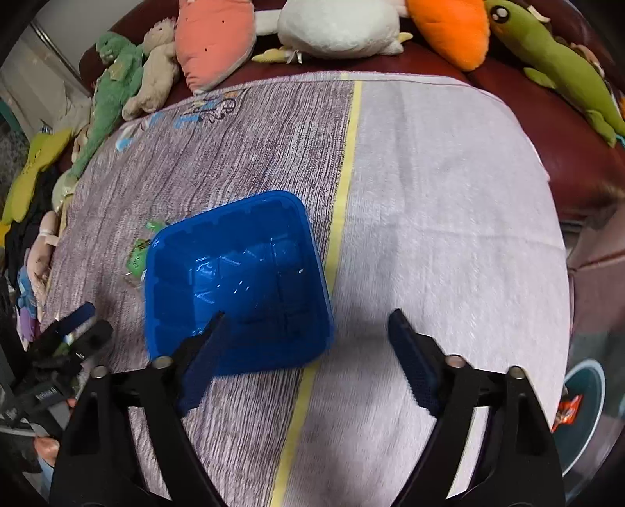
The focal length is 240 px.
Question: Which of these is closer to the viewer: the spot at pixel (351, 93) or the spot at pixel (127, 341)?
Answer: Of the two, the spot at pixel (351, 93) and the spot at pixel (127, 341), the one nearest the camera is the spot at pixel (127, 341).

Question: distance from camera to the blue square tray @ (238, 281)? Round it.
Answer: The blue square tray @ (238, 281) appears at a camera distance of 8 inches.

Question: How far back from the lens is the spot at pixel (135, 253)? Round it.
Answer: The spot at pixel (135, 253) is at a depth of 8 inches.

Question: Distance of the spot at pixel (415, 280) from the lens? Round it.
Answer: The photo places the spot at pixel (415, 280) at a depth of 7 inches.

